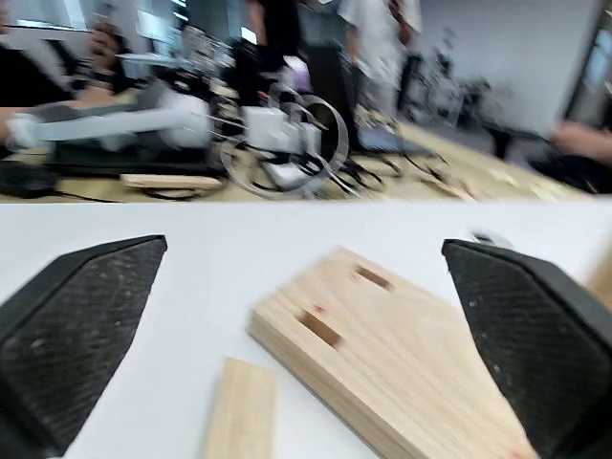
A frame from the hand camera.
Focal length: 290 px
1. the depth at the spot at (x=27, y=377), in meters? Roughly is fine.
It's about 0.05 meters away.
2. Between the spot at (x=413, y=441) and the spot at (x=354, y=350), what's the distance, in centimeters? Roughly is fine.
My estimate is 6 centimeters.
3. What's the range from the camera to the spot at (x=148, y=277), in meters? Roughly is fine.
It's about 0.09 meters away.
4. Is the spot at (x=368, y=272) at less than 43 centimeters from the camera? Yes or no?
yes
